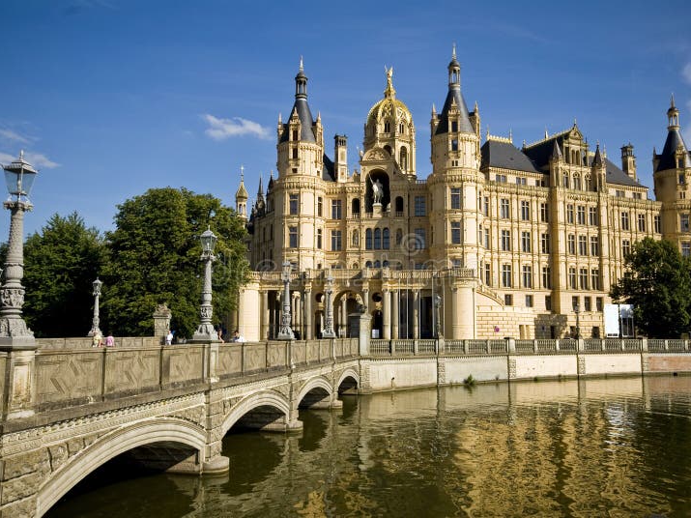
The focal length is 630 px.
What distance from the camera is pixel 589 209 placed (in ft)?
252

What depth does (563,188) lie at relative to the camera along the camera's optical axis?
7549 centimetres

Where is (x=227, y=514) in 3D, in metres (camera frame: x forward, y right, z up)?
(16.22, -3.03, -6.57)

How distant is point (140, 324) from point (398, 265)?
35.0m

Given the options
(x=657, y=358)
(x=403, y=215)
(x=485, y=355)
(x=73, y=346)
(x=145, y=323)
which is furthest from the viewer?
(x=403, y=215)

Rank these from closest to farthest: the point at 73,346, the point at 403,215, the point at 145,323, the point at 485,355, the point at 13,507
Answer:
1. the point at 13,507
2. the point at 73,346
3. the point at 145,323
4. the point at 485,355
5. the point at 403,215

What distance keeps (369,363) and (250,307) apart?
22476 millimetres

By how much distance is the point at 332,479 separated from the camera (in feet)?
66.1

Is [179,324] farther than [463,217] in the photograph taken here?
No

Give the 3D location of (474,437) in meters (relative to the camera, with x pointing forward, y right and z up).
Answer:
(27.55, 5.64, -7.81)

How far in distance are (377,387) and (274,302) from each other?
2619cm

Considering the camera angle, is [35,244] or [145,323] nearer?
[145,323]

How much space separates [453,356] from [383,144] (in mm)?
38881

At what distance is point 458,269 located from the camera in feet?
194

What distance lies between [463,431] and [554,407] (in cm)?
1082

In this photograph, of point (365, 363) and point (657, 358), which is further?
point (657, 358)

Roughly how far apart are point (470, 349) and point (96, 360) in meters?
39.2

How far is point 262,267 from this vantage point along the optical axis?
7279cm

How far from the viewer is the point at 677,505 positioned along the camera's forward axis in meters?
17.8

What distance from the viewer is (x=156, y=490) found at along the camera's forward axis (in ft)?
57.3

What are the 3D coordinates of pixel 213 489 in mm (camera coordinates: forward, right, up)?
(17883, -3750, -6529)

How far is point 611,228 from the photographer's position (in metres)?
78.2

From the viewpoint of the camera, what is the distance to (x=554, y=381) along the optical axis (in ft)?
170
